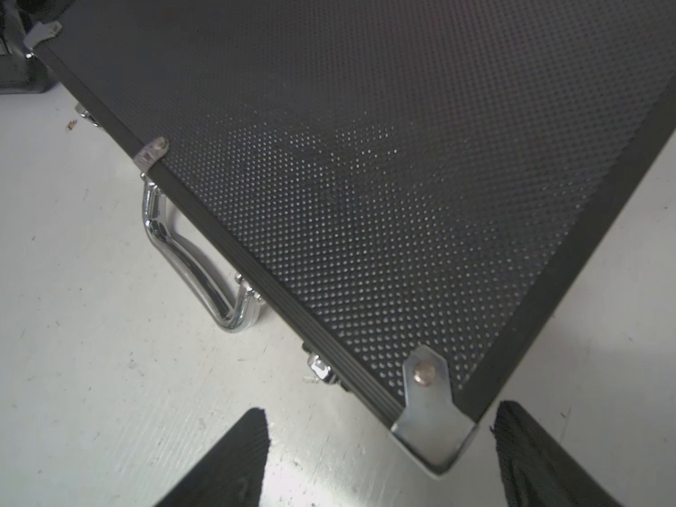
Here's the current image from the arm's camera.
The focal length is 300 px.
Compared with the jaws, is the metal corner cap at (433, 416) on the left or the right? right
